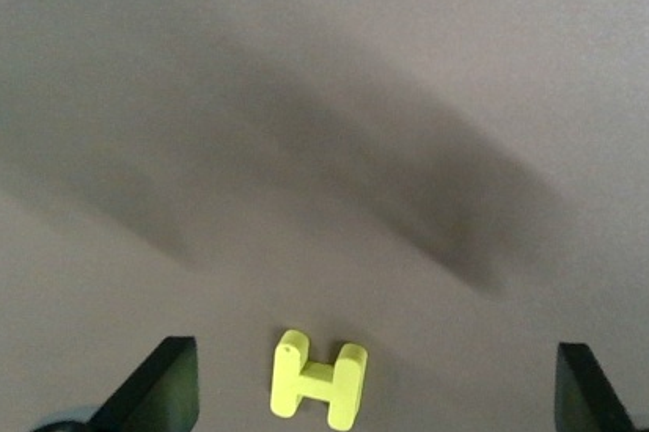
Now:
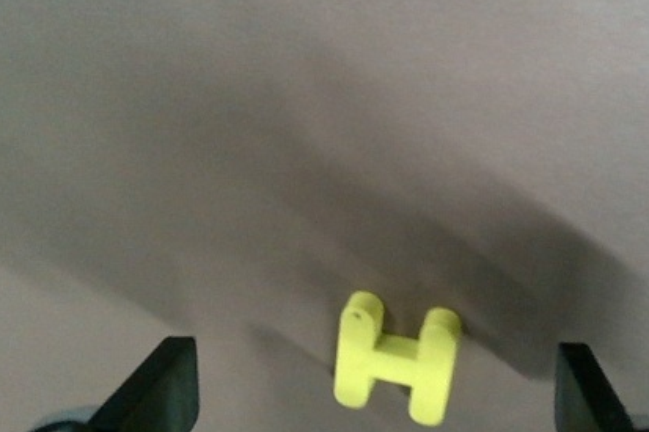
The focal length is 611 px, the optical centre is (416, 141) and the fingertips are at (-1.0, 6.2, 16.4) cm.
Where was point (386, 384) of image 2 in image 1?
[310, 400]
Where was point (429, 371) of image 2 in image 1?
[343, 389]
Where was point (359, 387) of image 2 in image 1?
[289, 402]
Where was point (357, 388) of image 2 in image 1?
[288, 403]
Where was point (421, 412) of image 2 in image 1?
[336, 420]
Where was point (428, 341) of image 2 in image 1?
[341, 367]
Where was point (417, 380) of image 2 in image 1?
[333, 397]
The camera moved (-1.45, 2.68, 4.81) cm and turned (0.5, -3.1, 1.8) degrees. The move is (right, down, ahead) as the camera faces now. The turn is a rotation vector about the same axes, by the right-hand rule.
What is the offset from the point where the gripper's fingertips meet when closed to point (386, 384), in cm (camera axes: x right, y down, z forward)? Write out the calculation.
Same point in image 1: (310, 400)
Lens distortion: small
Corrected for the turn = (310, 400) rotated by (-0.5, 3.1, -1.8) degrees = (352, 407)
Disparity in x = 352 − 386 = -34 px
Pixels from centre = 352 − 416 = -64 px
Depth = (focal length × move right − pixels from centre × move ahead) / disparity = (611 × (-1.45) − (-64) × 4.81) / (-34) = (-885.95 − (-307.84)) / (-34) = -578.11 / (-34) = 17.0 cm
Right of the camera = (x − centre x) × depth / focal length = (386 − 416) × 17.0 / 611 = -0.8 cm
Down from the camera = (y − centre y) × depth / focal length = (384 − 141) × 17.0 / 611 = 6.8 cm
Offset = (right, down, depth) − fingertips = (-0.8, 6.8, 17.0) − (-1.0, 6.2, 16.4) = (0.2, 0.6, 0.6) cm
Is that point where the fingertips would close? maybe
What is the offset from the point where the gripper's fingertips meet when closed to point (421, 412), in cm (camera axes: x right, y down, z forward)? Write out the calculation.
Same point in image 1: (336, 420)
Lens distortion: small
Corrected for the turn = (336, 420) rotated by (-0.5, 3.1, -1.8) degrees = (378, 427)
Disparity in x = 378 − 421 = -43 px
Pixels from centre = 378 − 416 = -38 px
Depth = (focal length × move right − pixels from centre × move ahead) / disparity = (611 × (-1.45) − (-38) × 4.81) / (-43) = (-885.95 − (-182.78)) / (-43) = -703.17 / (-43) = 16.4 cm
Right of the camera = (x − centre x) × depth / focal length = (421 − 416) × 16.4 / 611 = 0.1 cm
Down from the camera = (y − centre y) × depth / focal length = (412 − 141) × 16.4 / 611 = 7.3 cm
Offset = (right, down, depth) − fingertips = (0.1, 7.3, 16.4) − (-1.0, 6.2, 16.4) = (1.1, 1.1, 0.0) cm
Is that point where the fingertips would close? maybe
